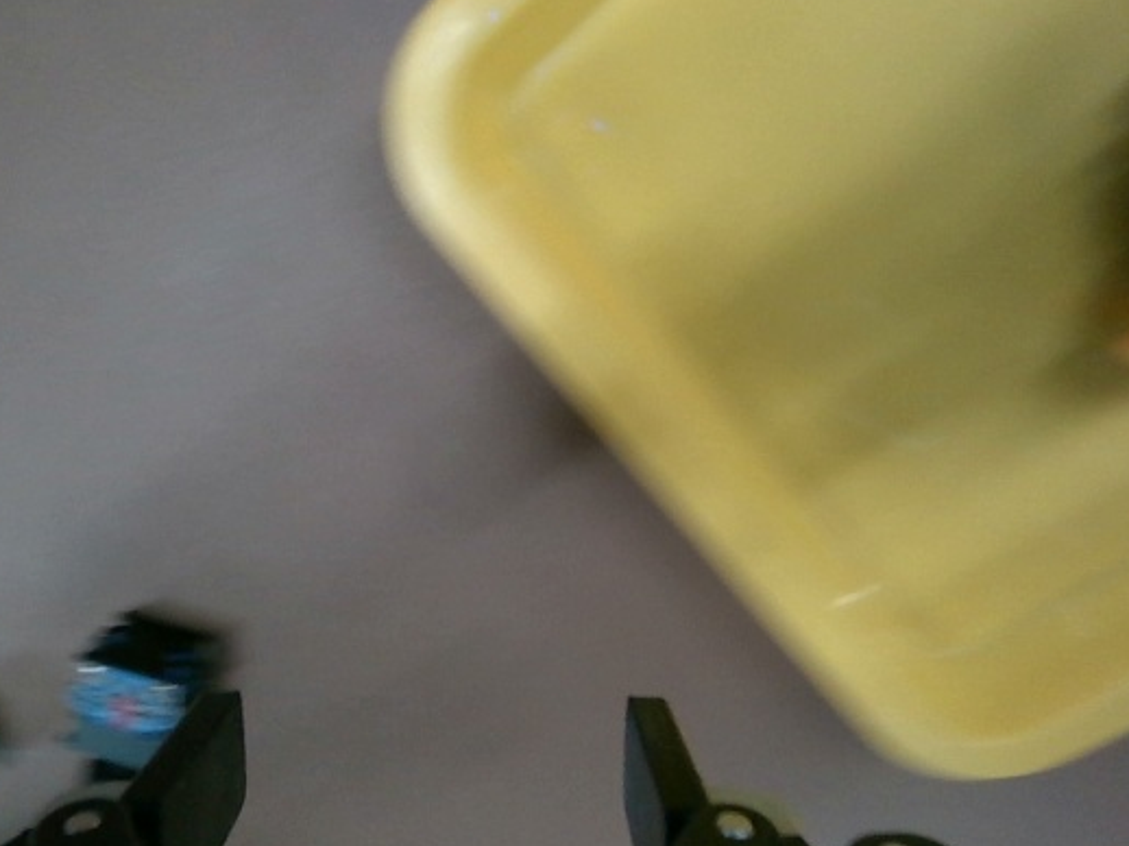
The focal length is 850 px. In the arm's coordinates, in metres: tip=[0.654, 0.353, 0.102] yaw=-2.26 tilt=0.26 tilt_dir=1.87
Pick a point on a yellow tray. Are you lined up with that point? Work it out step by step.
Yellow tray: pixel (779, 162)
Where the gripper would land: (505, 505)
Gap right in the picture ≈ 0.072 m
Gap up in the picture ≈ 0.101 m
Picture right, in the arm's axes = (cos(yaw), sin(yaw)) = (cos(-2.26), sin(-2.26)) = (-0.636, -0.772)
Picture up, in the arm's axes = (-sin(yaw), cos(yaw)) = (0.772, -0.636)
Move = gap right * picture right + gap up * picture up = 0.072 * (-0.636, -0.772) + 0.101 * (0.772, -0.636) = (0.032, -0.120) m
Goal = tip + move = (0.654, 0.353) + (0.032, -0.120) = (0.686, 0.233) m
Distance to move = sqrt(0.032^2 + (-0.120)^2) = 0.124 m
Lined up (within 0.02 m)? 0.124 >= 0.02, so no
